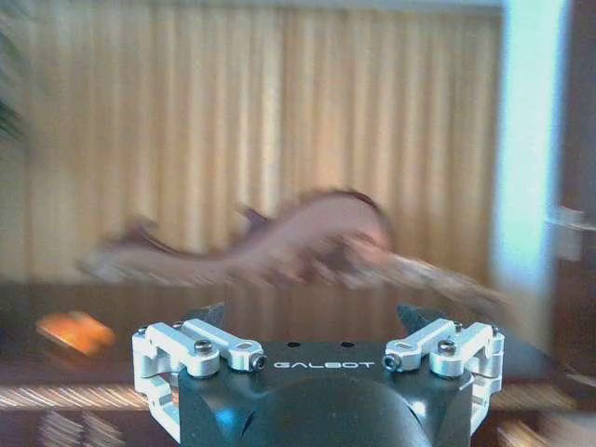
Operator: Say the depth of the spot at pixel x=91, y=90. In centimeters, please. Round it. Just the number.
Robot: 242
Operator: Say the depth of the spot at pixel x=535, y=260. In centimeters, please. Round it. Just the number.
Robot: 188
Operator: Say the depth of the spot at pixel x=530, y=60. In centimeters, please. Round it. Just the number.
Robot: 196
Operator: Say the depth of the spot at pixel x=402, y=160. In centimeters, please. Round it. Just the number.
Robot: 261
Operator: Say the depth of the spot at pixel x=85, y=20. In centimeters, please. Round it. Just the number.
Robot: 239
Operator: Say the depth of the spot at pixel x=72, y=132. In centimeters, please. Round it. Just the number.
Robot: 243
